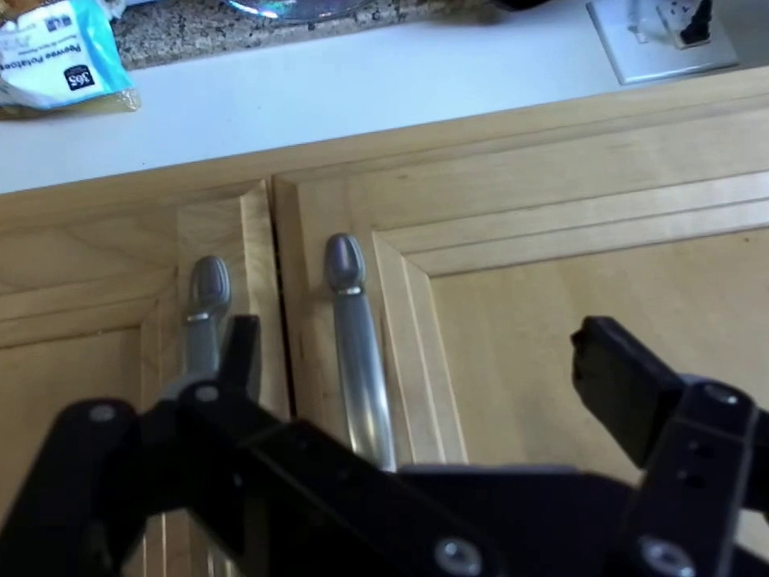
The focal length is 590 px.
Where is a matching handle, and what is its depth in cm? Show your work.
Position in the image: (364, 391)
Opposite edges: (338, 356), (379, 350)
Size in pixels = √((379 − 338)² + (356 − 350)²) = 41 px
Real size ≈ 1.4 cm
Depth = focal length × real size ÷ size in pixels = 590 × 1.4 ÷ 41 = 20.1 cm
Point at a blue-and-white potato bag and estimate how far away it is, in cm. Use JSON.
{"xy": [43, 61], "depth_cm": 63.4}
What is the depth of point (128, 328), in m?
0.24
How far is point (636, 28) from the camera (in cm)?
65.7
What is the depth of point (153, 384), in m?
0.22
